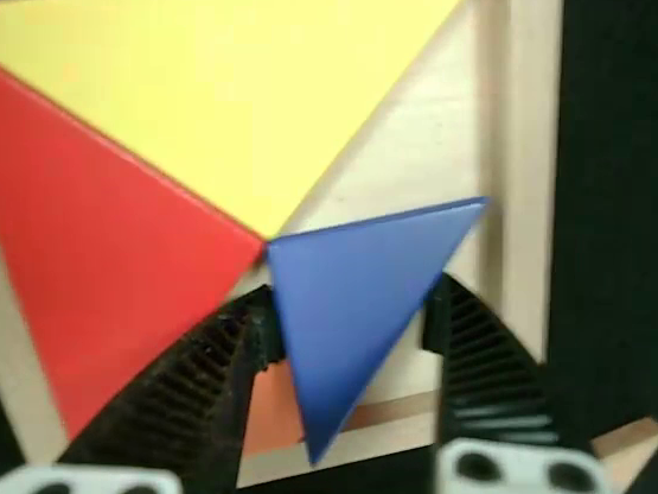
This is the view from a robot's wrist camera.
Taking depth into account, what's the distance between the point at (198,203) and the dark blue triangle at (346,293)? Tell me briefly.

Close to 3.8 centimetres.

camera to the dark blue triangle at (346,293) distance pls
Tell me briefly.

Depth: 12.1 centimetres.

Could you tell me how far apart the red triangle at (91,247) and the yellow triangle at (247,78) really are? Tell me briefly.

My estimate is 4.7 centimetres.

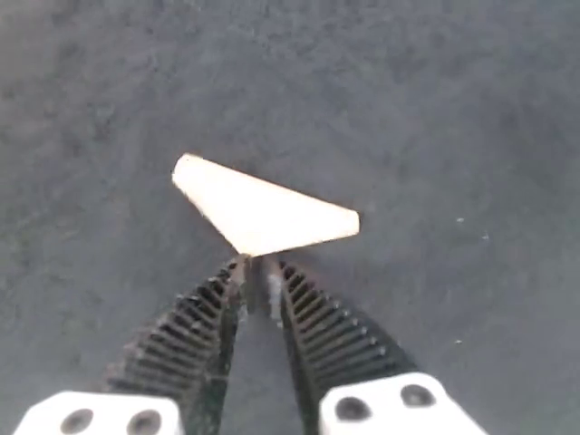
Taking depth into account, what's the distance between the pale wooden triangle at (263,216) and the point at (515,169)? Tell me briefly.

Close to 7.9 centimetres.

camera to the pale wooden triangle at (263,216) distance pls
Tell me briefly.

Depth: 11.9 centimetres.

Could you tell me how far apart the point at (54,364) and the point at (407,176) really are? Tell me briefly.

My estimate is 13.4 centimetres.

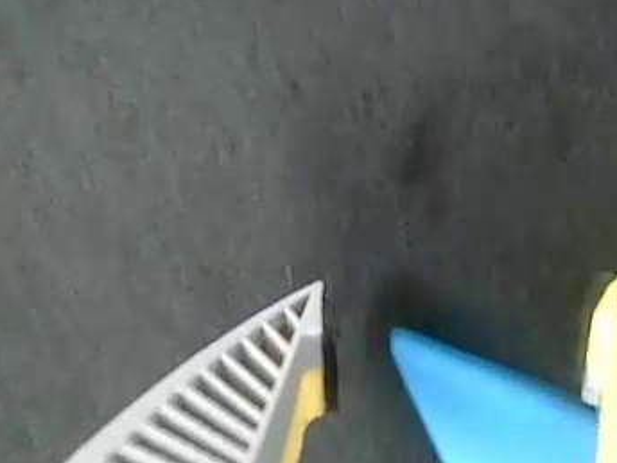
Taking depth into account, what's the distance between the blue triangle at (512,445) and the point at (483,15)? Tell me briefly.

Close to 6.0 centimetres.

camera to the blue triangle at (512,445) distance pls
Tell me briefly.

Depth: 11.2 centimetres.

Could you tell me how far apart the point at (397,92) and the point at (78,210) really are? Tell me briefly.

My estimate is 5.5 centimetres.

